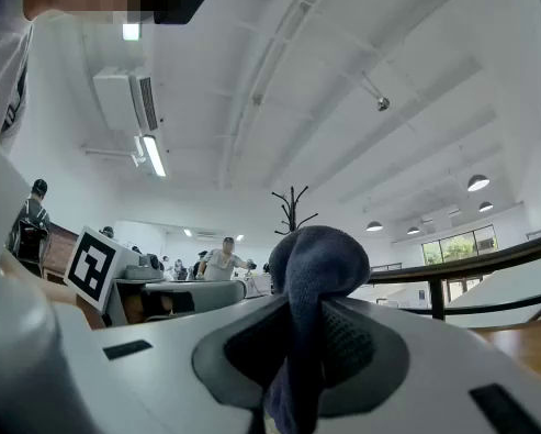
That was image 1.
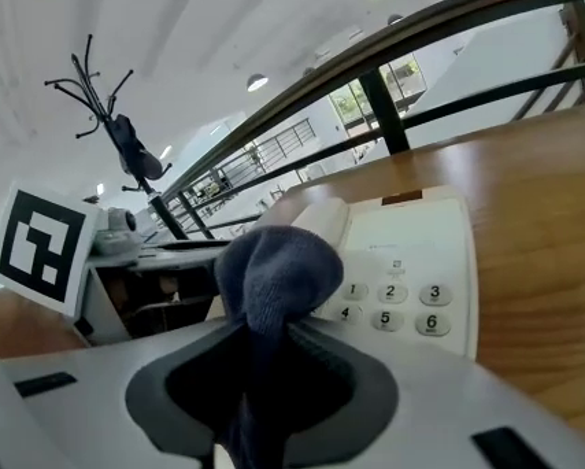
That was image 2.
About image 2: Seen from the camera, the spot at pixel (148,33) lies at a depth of 2.28 meters.
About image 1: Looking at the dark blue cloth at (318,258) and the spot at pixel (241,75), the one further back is the spot at pixel (241,75).
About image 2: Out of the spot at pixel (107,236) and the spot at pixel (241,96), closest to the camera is the spot at pixel (107,236).
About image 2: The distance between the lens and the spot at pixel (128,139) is 0.66 meters.
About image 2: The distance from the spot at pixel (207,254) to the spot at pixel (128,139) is 0.93 meters.
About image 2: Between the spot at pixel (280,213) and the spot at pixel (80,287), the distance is 0.53 meters.
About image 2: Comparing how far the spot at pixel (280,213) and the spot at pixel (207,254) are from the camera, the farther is the spot at pixel (280,213).
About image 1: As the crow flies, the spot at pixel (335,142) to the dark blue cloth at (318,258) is 4.62 meters.
